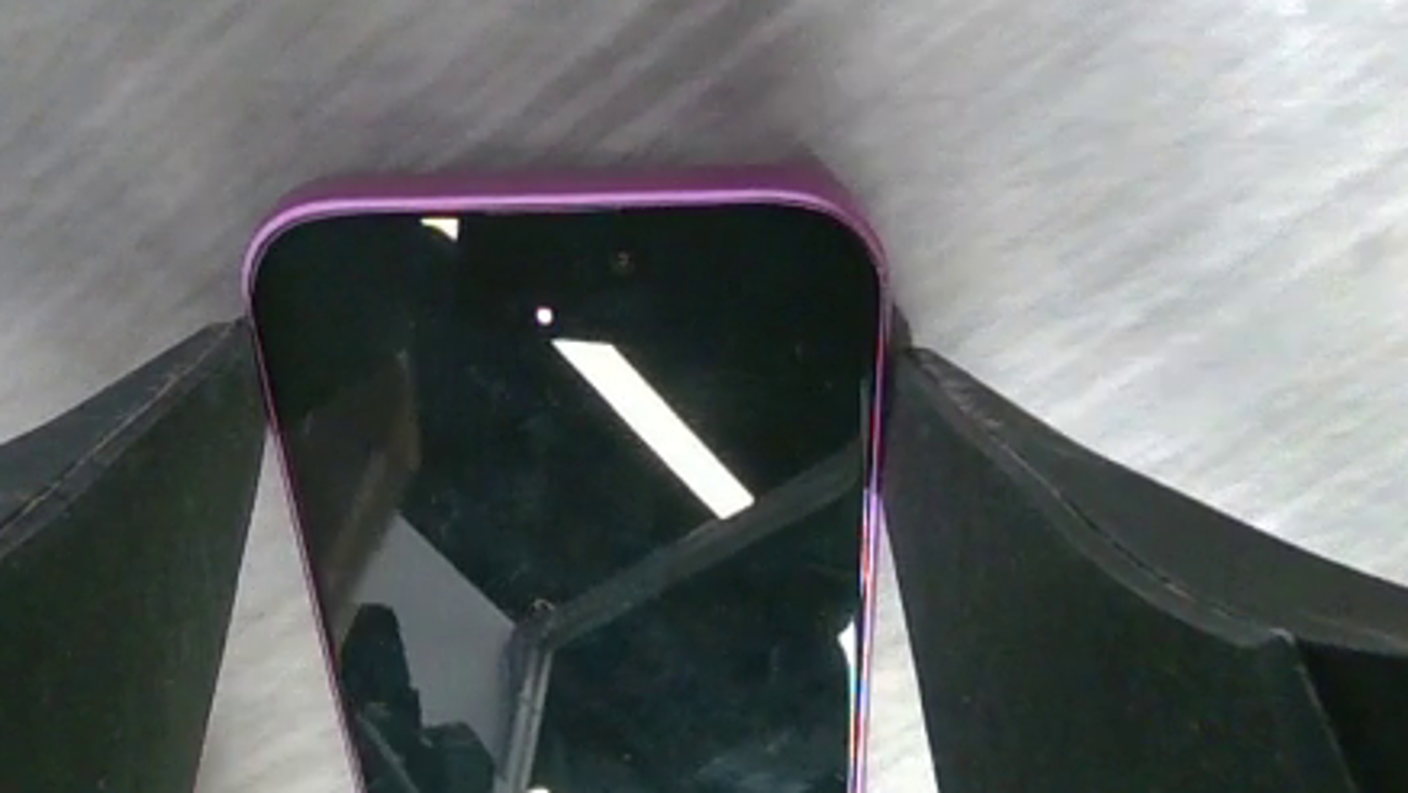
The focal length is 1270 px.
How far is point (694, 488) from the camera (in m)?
0.150
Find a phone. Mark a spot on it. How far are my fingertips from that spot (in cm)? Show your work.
Where the fingertips would meet: pixel (567, 380), depth ≈ 14.9 cm
Phone: pixel (575, 407), depth ≈ 14.6 cm
Ahead = object depth - fingertip depth = 14.6 - 14.9 = -0.3 cm
Right of the fingertips ≈ 0.1 cm
Down from the fingertips ≈ 0.3 cm
Distance = √(ahead² + right² + down²) = √((-0.3)² + 0.1² + 0.3²) = 0.4 cm
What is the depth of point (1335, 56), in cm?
13.2
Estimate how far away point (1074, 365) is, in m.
0.150
